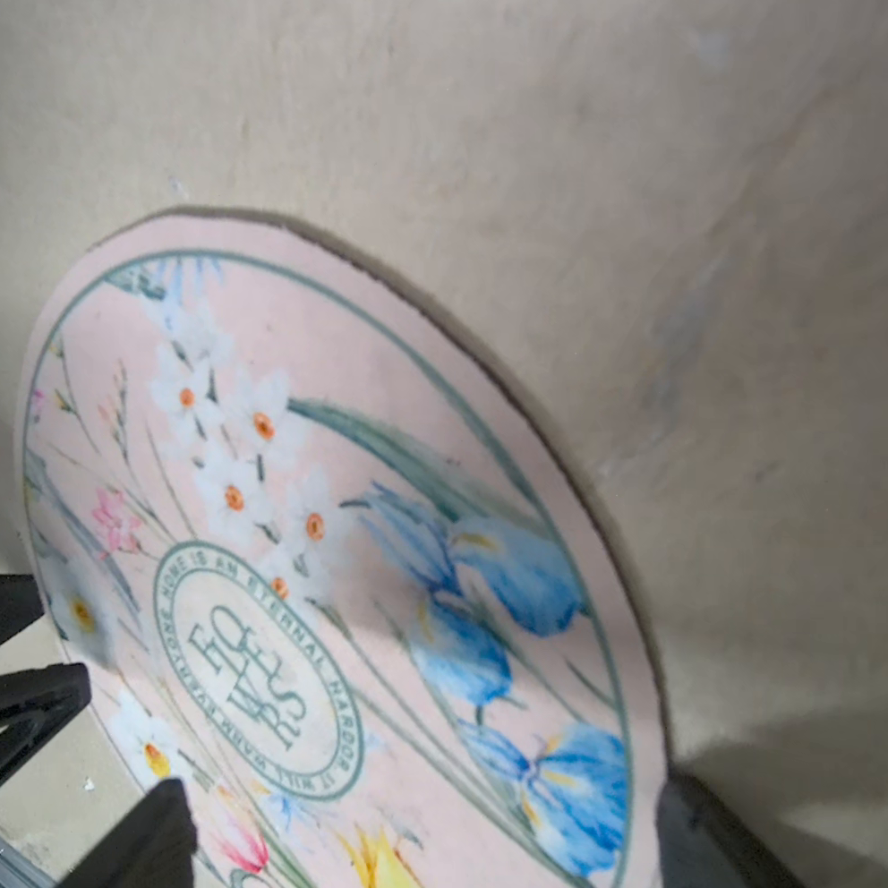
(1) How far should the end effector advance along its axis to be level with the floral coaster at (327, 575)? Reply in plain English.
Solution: 3.4 cm from the fingertips.
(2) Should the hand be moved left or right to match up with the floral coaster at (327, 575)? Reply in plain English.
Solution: Pretty sure it's left.
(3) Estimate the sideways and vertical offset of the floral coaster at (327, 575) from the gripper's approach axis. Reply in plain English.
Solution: Go 2.0 cm left and 2.0 cm up.
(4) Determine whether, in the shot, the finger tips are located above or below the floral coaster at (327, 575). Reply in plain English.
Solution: In the shot, the finger tips are below the floral coaster at (327, 575).
